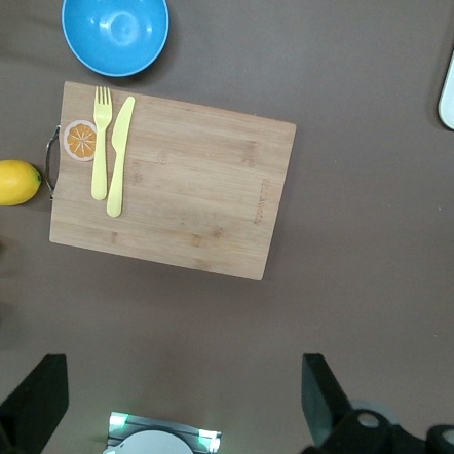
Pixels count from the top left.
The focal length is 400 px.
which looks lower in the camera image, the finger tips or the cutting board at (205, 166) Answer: the finger tips
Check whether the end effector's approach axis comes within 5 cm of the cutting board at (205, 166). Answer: no
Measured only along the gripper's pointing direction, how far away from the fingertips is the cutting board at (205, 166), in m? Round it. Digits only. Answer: 0.42
